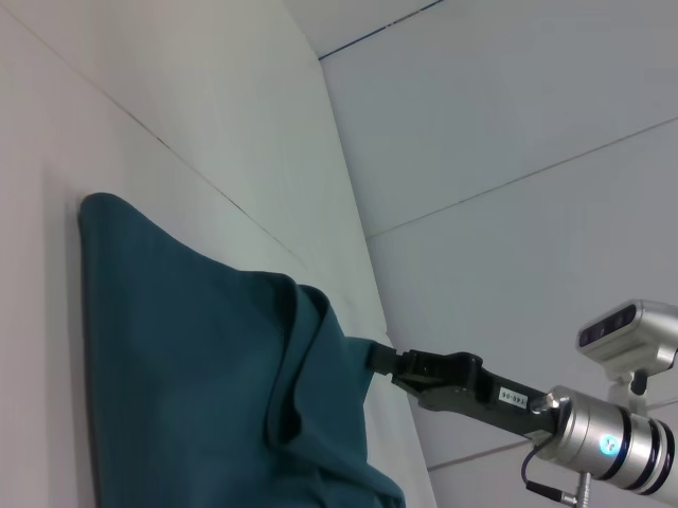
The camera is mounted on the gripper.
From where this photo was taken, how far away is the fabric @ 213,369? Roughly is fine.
16 in

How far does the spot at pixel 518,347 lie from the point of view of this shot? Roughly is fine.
37 in

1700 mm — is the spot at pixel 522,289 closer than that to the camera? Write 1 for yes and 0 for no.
1

